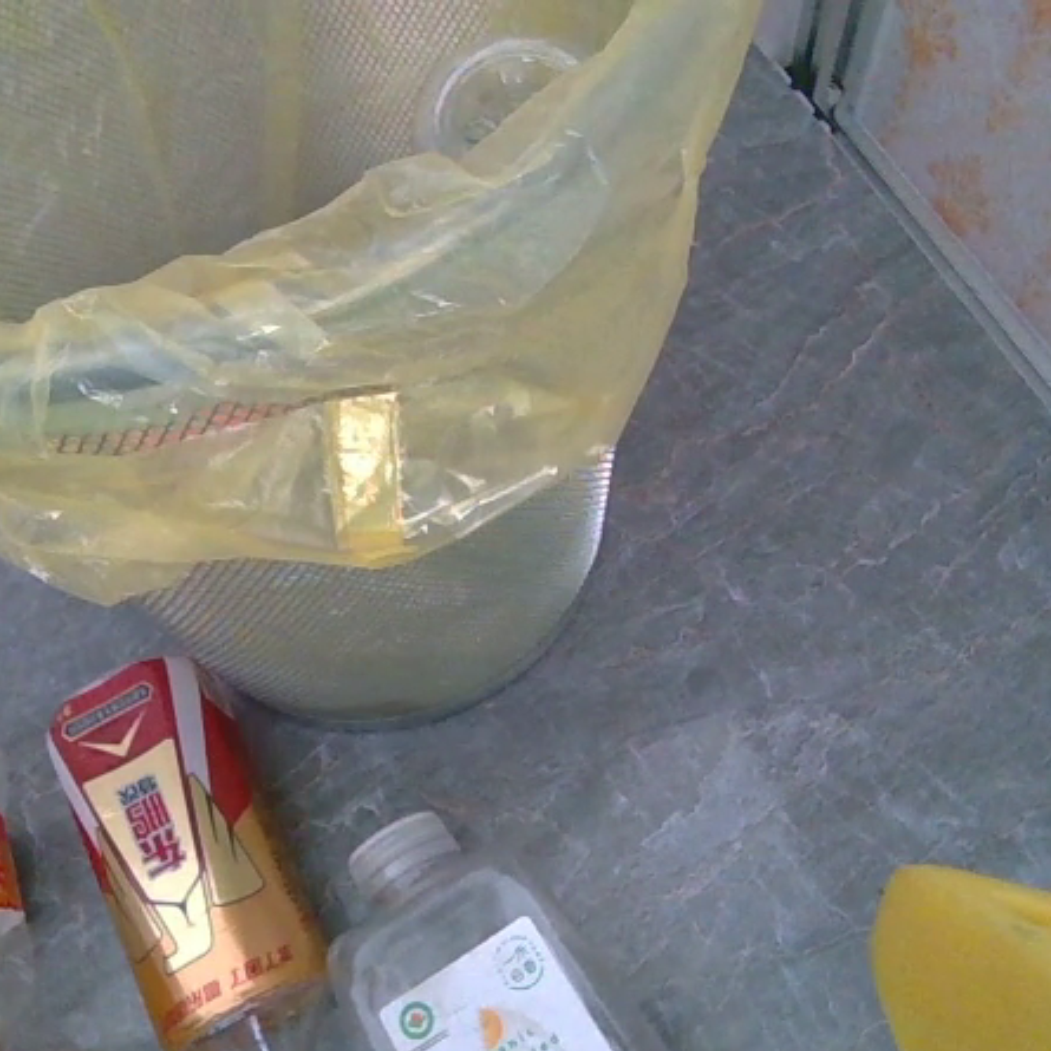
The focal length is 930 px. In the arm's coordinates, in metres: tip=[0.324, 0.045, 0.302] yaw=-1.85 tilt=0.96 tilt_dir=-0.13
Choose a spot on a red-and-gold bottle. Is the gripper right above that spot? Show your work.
Red-and-gold bottle: pixel (168, 863)
Where the gripper would land: (561, 1002)
Error right in the image ≈ -0.135 m
Error up in the image ≈ 0.045 m
Image right, in the arm's axes = (cos(yaw), sin(yaw)) = (cos(-1.85), sin(-1.85)) = (-0.276, -0.961)
Image up, in the arm's axes = (-sin(yaw), cos(yaw)) = (0.961, -0.276)
Move = error right · image right + error up · image up = -0.135 · (-0.276, -0.961) + 0.045 · (0.961, -0.276) = (0.081, 0.117) m
Goal = tip + move = (0.324, 0.045) + (0.081, 0.117) = (0.405, 0.162) m
Length of the move = √(0.081² + 0.117²) = 0.142 m
Lined up (within 0.02 m)? 0.142 ≥ 0.02, so no
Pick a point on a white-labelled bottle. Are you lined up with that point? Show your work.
White-labelled bottle: pixel (511, 1028)
Where the gripper would land: (561, 1002)
Error right in the image ≈ -0.017 m
Error up in the image ≈ -0.007 m
Image right, in the arm's axes = (cos(yaw), sin(yaw)) = (cos(-1.85), sin(-1.85)) = (-0.276, -0.961)
Image up, in the arm's axes = (-sin(yaw), cos(yaw)) = (0.961, -0.276)
Move = error right · image right + error up · image up = -0.017 · (-0.276, -0.961) + (-0.007) · (0.961, -0.276) = (-0.002, 0.018) m
Goal = tip + move = (0.324, 0.045) + (-0.002, 0.018) = (0.322, 0.063) m
Length of the move = √((-0.002)² + 0.018²) = 0.018 m
Lined up (within 0.02 m)? 0.018 < 0.02, so yes
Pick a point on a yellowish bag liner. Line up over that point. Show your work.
Yellowish bag liner: pixel (357, 379)
Where the gripper would land: (561, 1002)
Error right in the image ≈ -0.014 m
Error up in the image ≈ 0.085 m
Image right, in the arm's axes = (cos(yaw), sin(yaw)) = (cos(-1.85), sin(-1.85)) = (-0.276, -0.961)
Image up, in the arm's axes = (-sin(yaw), cos(yaw)) = (0.961, -0.276)
Move = error right · image right + error up · image up = -0.014 · (-0.276, -0.961) + 0.085 · (0.961, -0.276) = (0.086, -0.010) m
Goal = tip + move = (0.324, 0.045) + (0.086, -0.010) = (0.410, 0.035) m
Length of the move = √(0.086² + (-0.010)²) = 0.087 m
Already lined up (within 0.02 m)? 0.087 ≥ 0.02, so no
